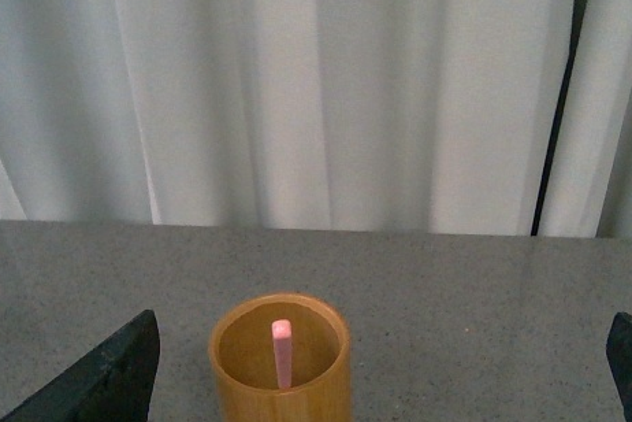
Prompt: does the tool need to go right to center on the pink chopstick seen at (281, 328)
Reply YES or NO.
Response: NO

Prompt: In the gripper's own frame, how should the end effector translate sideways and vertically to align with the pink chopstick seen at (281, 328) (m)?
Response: left by 0.026 m, down by 0.072 m

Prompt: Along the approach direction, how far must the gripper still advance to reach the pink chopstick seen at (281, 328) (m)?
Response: about 0.077 m

